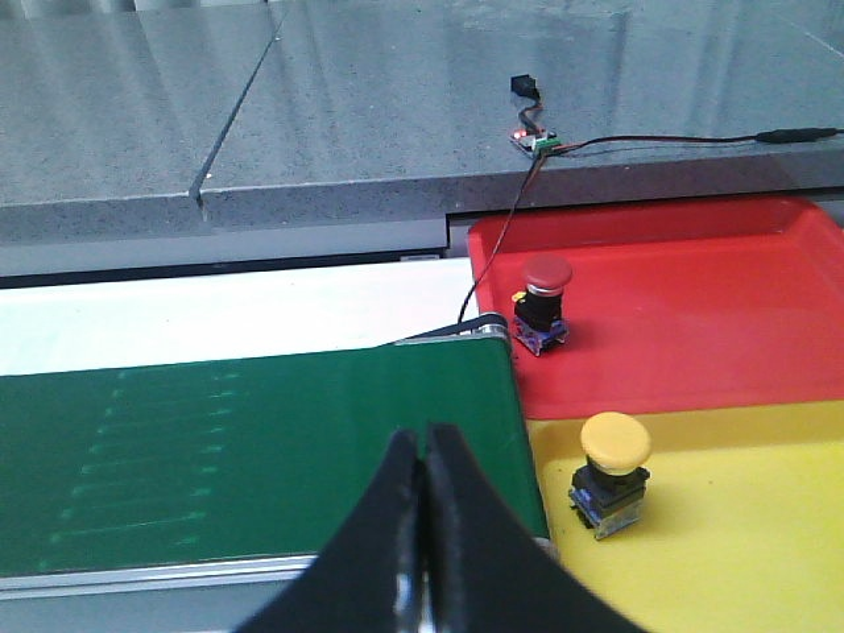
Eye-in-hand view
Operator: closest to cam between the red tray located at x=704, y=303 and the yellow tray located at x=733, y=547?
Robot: The yellow tray.
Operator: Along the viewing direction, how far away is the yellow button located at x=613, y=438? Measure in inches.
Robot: Roughly 14.1 inches.
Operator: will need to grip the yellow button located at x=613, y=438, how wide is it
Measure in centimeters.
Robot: Roughly 3.6 centimeters.
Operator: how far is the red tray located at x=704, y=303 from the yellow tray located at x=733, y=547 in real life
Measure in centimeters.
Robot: Roughly 22.6 centimeters.
